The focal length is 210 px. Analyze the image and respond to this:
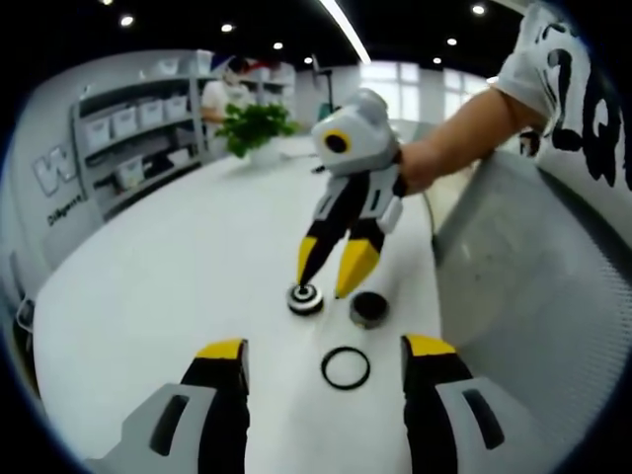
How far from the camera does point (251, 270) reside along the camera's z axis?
0.296 meters

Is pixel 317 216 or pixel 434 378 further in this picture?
pixel 317 216

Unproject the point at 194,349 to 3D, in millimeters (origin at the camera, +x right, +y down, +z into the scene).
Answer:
(-144, 120, 183)

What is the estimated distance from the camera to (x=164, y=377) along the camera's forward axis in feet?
0.475

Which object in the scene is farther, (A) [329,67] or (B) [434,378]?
(A) [329,67]

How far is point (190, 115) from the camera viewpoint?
1627 mm

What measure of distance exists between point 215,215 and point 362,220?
1.380 feet

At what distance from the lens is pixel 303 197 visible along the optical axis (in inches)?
20.09

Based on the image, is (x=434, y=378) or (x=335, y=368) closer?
(x=434, y=378)

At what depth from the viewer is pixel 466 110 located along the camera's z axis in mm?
199

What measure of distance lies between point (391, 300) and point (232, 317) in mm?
191

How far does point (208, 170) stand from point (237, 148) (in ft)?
1.322

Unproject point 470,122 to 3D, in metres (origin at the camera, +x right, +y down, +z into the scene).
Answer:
(0.203, -0.164, 0.197)

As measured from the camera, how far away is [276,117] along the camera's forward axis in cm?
70.1

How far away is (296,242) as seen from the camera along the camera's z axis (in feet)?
1.142

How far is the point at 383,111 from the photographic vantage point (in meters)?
0.166

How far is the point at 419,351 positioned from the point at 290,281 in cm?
20.7
